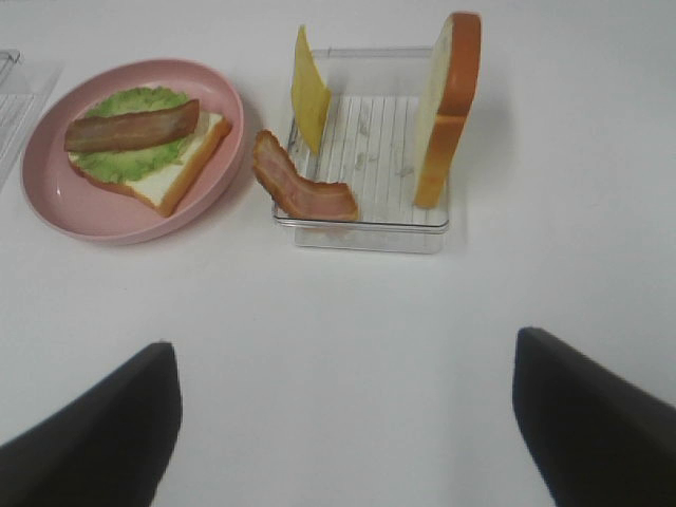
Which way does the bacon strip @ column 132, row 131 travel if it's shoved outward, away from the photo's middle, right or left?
Left
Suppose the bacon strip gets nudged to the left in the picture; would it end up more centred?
No
